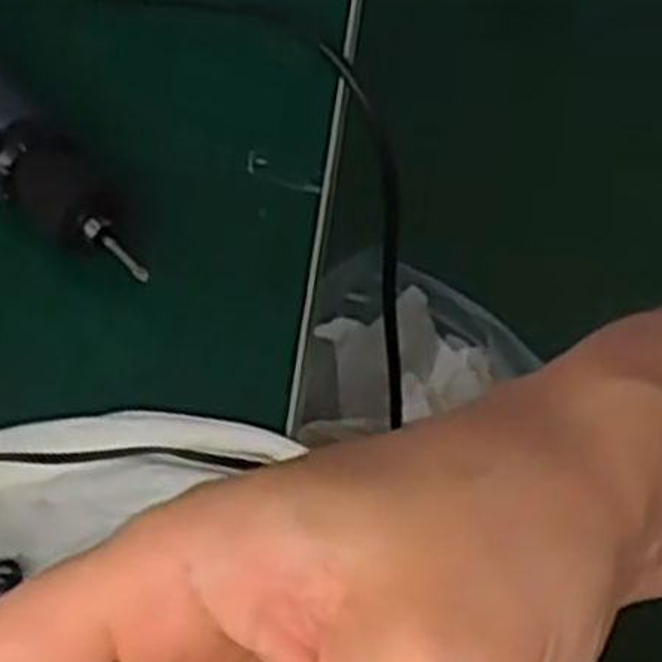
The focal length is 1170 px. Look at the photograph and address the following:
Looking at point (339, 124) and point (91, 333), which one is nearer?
point (91, 333)

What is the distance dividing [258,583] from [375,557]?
2.0 centimetres

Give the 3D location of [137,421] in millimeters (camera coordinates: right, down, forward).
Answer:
(-66, 31, 398)

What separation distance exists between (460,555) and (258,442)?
21.8 centimetres

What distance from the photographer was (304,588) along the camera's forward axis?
190mm

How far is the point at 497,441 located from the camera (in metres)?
0.205

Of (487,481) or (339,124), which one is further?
(339,124)

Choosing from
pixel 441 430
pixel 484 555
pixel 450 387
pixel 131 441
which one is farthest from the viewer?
pixel 450 387

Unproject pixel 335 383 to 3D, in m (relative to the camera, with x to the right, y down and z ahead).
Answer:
(0.003, 0.039, 0.885)

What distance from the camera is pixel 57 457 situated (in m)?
0.395

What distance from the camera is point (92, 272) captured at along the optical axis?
0.471m

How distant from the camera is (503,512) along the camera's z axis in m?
0.190

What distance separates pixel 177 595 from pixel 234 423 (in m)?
0.208

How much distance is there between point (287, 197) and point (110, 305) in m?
0.089

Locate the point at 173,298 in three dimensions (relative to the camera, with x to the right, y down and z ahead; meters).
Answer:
(-0.063, -0.013, 0.461)

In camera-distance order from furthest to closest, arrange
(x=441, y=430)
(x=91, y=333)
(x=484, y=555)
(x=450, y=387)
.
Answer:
(x=450, y=387)
(x=91, y=333)
(x=441, y=430)
(x=484, y=555)

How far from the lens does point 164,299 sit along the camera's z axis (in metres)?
0.460

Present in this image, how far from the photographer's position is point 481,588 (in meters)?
0.181

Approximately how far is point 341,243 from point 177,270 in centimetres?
46.5

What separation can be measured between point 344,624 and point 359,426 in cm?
68.0

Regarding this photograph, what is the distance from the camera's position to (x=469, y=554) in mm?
184

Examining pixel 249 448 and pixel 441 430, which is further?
pixel 249 448

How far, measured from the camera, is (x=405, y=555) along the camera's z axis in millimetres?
184
